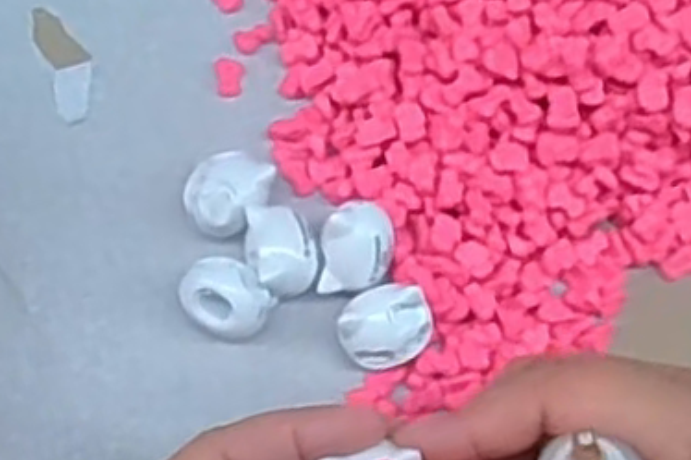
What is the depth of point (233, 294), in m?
0.318
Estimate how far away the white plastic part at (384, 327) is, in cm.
32.0
